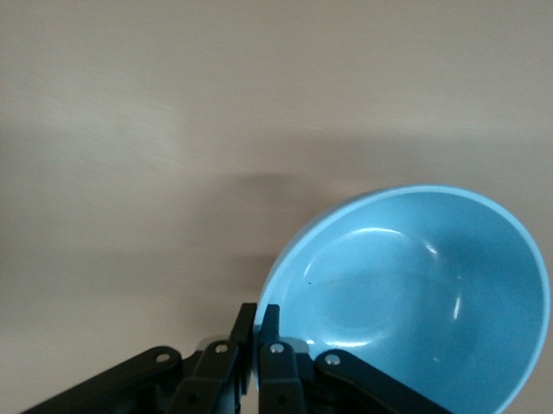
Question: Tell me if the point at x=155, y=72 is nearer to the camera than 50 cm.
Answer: Yes

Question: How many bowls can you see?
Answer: Just one.

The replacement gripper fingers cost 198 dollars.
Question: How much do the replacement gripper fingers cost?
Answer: They cost 198 dollars.

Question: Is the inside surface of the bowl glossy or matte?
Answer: Glossy, with bright reflections.

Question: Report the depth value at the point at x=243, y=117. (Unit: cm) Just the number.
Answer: 21.6

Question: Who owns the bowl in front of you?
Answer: I can't tell from the photo who owns it.

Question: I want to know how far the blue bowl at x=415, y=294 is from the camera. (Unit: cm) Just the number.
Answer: 18.7

